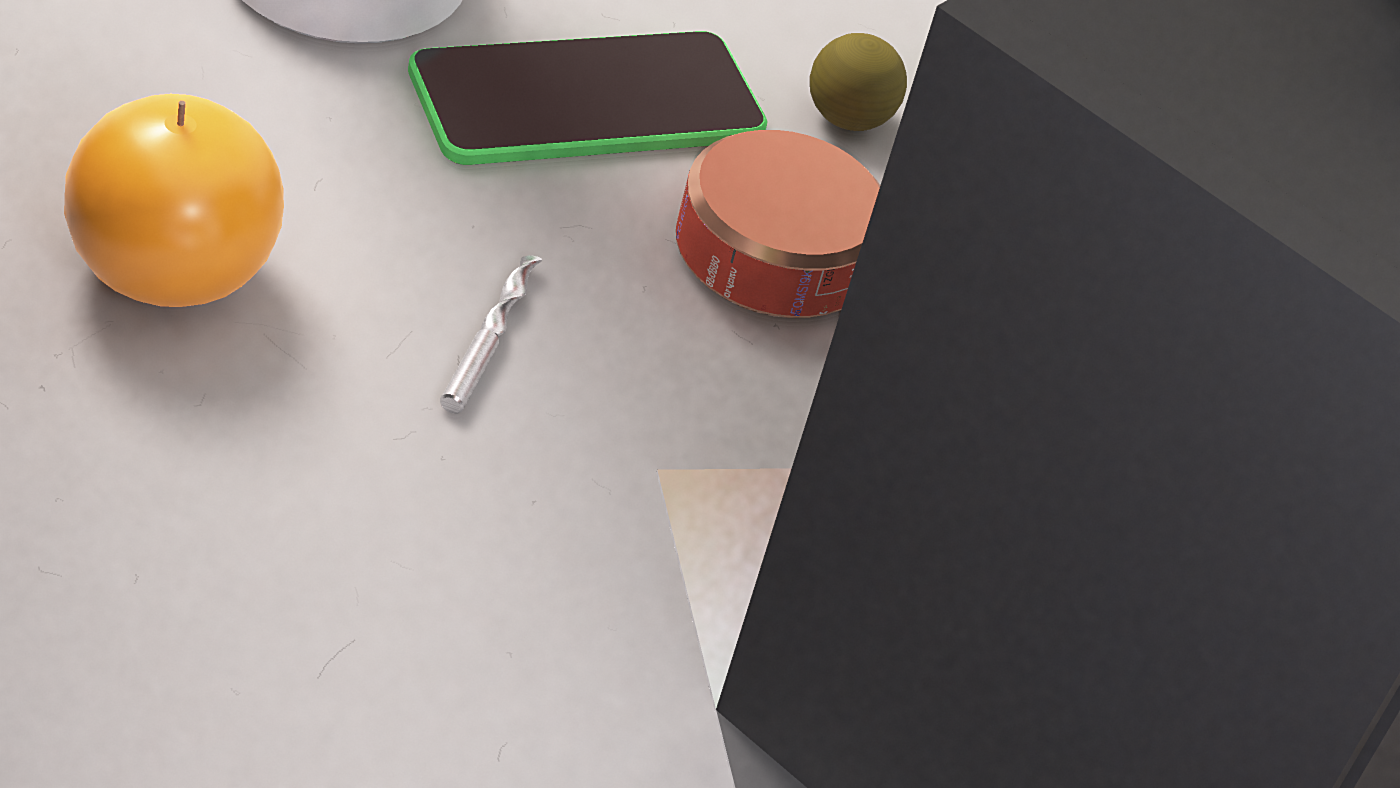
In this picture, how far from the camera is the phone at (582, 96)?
115.9 cm
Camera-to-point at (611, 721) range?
93.0 cm
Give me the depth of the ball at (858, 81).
116.1 cm
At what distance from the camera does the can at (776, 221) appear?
108.2 cm
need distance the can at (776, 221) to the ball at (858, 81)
10.9 cm
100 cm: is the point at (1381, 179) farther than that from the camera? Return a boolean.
False
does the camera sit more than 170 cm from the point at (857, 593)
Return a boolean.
False
